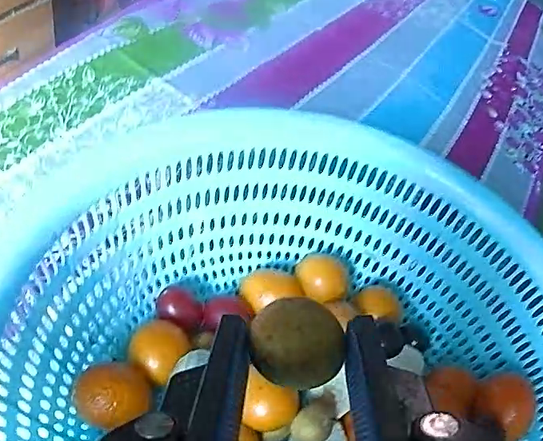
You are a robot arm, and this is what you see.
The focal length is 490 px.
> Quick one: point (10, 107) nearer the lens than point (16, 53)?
Yes.
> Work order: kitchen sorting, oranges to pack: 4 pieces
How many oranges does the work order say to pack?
4 pieces
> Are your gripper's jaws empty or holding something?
They are holding a round brownish fruit.
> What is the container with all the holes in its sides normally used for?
holding or draining food
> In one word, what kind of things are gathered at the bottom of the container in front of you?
fruit
